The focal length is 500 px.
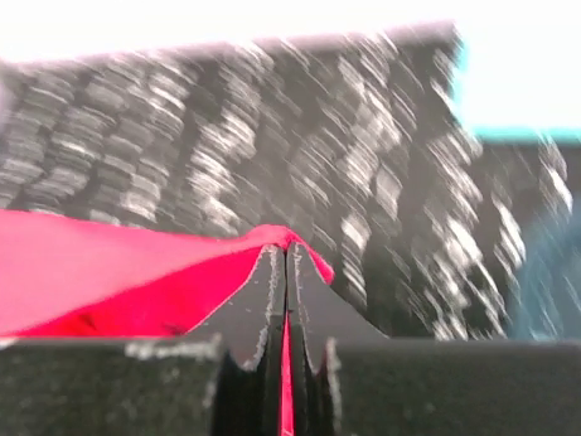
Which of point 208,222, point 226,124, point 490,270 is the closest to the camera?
point 490,270

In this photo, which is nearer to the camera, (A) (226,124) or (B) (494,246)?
(B) (494,246)

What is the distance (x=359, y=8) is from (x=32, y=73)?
0.64 m

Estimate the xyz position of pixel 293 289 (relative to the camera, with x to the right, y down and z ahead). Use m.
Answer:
(0.001, 0.015, 0.106)

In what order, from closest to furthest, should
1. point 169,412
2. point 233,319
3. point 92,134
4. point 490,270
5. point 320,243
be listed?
1. point 169,412
2. point 233,319
3. point 490,270
4. point 320,243
5. point 92,134

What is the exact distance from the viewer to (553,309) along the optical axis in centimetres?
50.3

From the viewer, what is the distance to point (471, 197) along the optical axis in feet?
1.91

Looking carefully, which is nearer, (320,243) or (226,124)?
(320,243)

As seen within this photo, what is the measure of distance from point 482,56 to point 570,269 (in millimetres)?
303

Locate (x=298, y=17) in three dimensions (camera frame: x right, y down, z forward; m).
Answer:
(0.012, -0.314, 0.753)

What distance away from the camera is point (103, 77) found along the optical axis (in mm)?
870

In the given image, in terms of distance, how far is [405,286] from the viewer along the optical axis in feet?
1.82

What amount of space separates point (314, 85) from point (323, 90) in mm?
18

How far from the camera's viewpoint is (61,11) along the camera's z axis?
81.2cm

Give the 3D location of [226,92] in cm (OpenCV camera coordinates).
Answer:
(-10.2, -19.8, 77.1)

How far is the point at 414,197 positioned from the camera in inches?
23.70

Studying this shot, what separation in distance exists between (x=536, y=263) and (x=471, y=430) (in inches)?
21.97

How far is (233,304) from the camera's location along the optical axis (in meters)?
0.10

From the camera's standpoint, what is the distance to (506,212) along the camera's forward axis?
56.3 centimetres

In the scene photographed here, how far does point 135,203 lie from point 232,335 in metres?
0.67

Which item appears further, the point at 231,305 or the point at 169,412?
the point at 231,305

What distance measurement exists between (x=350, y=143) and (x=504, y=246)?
0.24 meters

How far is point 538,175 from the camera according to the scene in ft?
1.88
